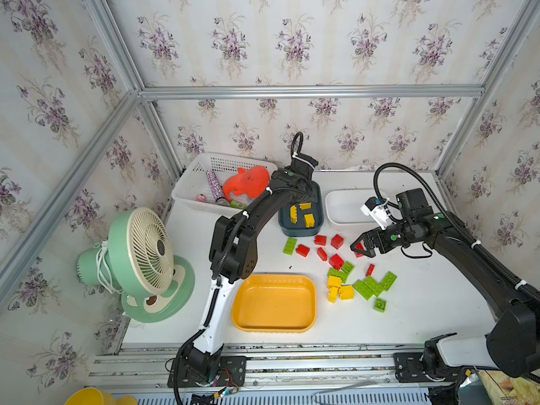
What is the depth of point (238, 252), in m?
0.584
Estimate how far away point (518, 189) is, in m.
0.876
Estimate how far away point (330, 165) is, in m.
1.270
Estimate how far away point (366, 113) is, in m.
1.098
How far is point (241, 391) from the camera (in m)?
0.720
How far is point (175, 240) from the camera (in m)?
1.110
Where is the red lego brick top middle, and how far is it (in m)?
(337, 241), 0.977 m
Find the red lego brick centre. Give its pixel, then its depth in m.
(336, 261), 0.938 m
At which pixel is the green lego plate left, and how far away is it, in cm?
(289, 249), 99.5 cm
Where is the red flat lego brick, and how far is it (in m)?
(320, 252), 0.962 m
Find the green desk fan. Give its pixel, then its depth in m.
(138, 261), 0.643 m
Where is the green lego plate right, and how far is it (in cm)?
(389, 278), 91.8 cm
